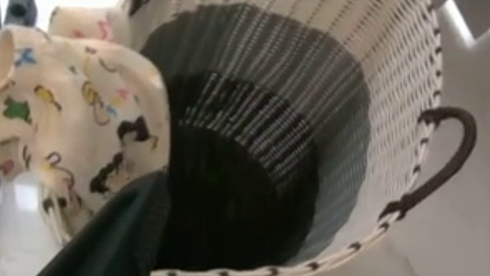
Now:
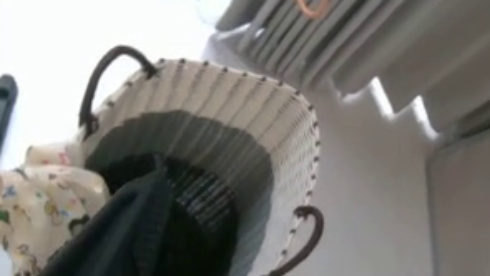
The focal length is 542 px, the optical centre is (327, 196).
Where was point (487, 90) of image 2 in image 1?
out of view
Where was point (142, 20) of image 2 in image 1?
out of view
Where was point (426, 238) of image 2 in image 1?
out of view
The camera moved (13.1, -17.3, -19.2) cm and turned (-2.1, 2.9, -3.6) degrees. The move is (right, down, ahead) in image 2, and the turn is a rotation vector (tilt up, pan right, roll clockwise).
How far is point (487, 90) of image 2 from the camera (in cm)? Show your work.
Same point in image 1: out of view, so can't triangulate
Depth ~ 150.8 cm
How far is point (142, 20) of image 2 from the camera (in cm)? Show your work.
Same point in image 1: out of view, so can't triangulate
Depth ~ 129.6 cm
